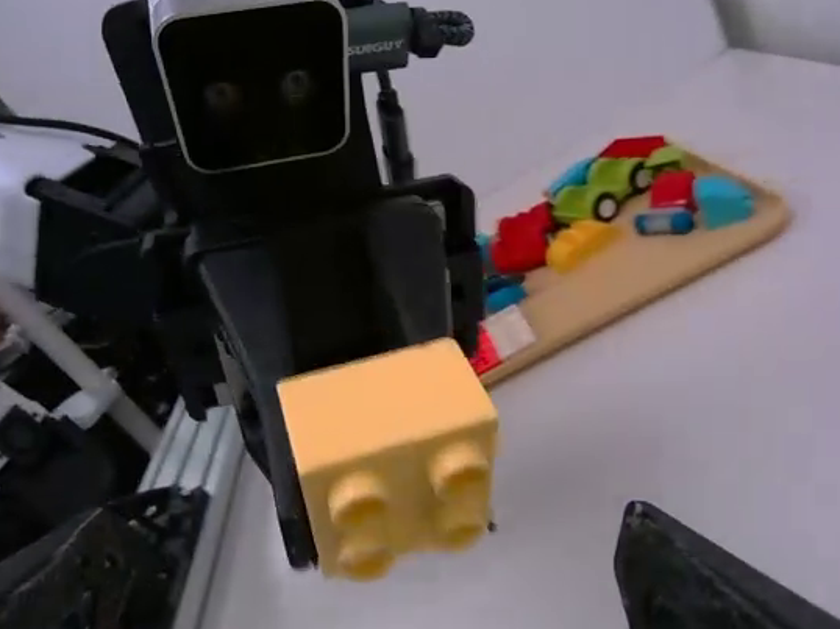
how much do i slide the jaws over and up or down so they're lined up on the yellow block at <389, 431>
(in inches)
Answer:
0.1 inches right and 0.6 inches up
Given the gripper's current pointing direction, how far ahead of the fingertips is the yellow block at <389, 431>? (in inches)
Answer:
0.2 inches
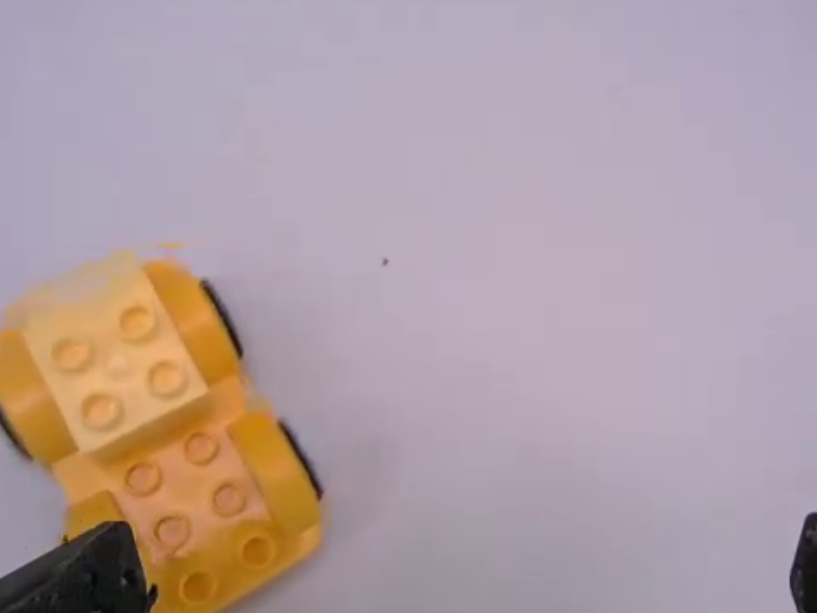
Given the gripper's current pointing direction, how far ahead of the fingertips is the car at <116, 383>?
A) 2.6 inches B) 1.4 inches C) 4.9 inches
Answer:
A
